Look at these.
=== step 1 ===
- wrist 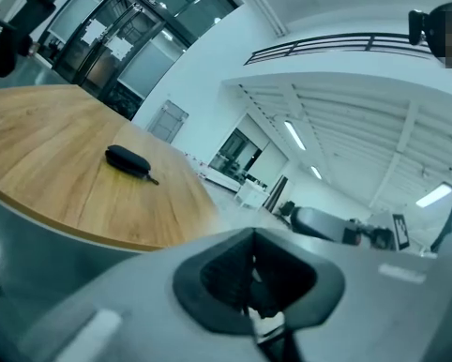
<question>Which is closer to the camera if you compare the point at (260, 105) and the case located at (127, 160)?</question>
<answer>The case located at (127, 160) is the nearer one.</answer>
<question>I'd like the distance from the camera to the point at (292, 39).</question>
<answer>1.97m, roughly.</answer>
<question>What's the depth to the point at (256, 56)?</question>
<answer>It's about 2.59m away.</answer>
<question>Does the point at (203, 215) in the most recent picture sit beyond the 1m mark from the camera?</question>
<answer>no</answer>
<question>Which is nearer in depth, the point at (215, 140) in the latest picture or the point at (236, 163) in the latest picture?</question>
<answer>Looks like the point at (215, 140) in the latest picture.</answer>
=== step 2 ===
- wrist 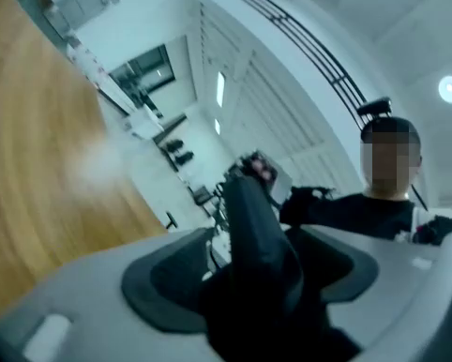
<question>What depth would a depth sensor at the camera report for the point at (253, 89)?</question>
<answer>Around 2.14m.</answer>
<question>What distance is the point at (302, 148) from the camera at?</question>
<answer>Roughly 2.06m.</answer>
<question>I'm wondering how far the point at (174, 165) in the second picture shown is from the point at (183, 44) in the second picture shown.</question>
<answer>roughly 3.73m</answer>
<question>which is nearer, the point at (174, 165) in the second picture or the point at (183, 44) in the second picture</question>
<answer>Going with the point at (183, 44) in the second picture.</answer>
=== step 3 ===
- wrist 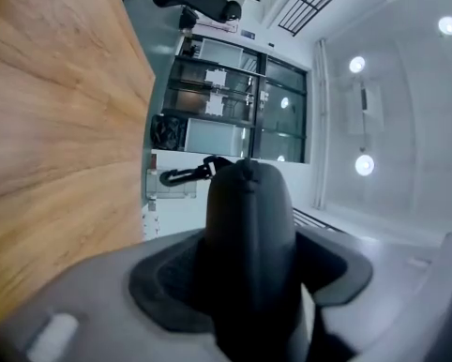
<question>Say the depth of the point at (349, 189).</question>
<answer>I'd say 2.92m.</answer>
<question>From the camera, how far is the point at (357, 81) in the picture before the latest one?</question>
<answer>It's about 1.37m away.</answer>
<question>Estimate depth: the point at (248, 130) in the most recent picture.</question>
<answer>I'd estimate 3.54m.</answer>
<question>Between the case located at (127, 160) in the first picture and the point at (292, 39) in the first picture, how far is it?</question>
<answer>Looks like 3.86m.</answer>
